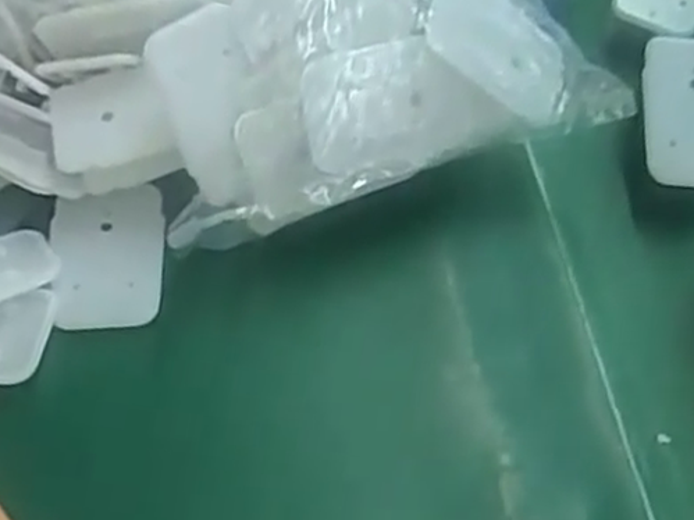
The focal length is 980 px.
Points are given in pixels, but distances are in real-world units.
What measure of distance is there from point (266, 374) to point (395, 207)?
87 millimetres

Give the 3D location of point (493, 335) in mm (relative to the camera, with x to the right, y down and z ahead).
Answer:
(57, 30, 380)

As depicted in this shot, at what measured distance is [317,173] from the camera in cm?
37.2

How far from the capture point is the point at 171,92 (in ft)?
1.218

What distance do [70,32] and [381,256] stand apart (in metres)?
0.149

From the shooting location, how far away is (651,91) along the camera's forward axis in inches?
16.42

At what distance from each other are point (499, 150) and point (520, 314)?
0.215ft

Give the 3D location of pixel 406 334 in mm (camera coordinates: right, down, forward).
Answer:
(23, 29, 381)

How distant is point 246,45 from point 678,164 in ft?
0.604

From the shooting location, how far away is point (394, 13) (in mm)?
370

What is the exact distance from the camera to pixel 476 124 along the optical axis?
1.275ft

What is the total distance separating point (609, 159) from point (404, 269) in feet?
0.359

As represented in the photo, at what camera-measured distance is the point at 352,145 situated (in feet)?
1.222

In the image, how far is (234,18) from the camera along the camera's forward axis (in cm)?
36.4

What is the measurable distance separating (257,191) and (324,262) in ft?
0.137

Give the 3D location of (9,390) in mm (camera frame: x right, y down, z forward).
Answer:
(-124, 48, 358)

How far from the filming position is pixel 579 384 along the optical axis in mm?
368

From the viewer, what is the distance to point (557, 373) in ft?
1.212
